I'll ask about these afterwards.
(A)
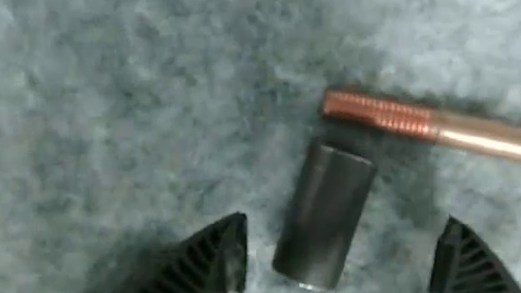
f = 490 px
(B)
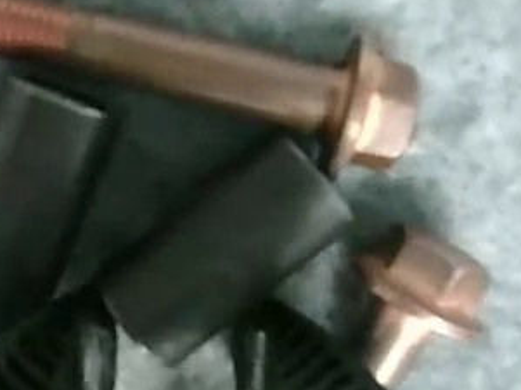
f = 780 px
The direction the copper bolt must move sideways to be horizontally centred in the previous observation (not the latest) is left.
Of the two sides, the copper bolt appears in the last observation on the left.
